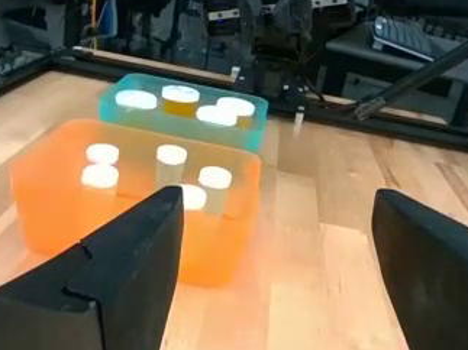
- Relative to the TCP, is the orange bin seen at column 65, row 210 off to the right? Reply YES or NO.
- NO
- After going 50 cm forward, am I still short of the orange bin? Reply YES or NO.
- NO
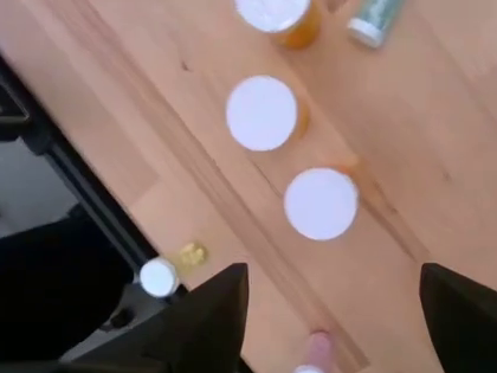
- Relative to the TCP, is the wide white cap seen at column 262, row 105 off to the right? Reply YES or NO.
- NO
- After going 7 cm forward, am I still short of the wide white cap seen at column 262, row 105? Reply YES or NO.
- YES
